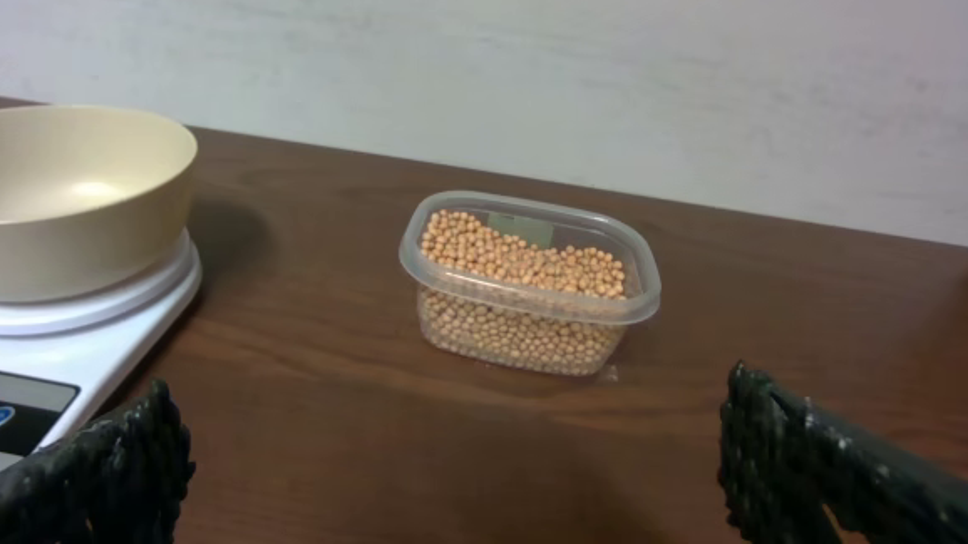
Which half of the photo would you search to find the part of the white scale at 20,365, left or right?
Left.
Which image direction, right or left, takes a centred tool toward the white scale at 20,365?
Left.
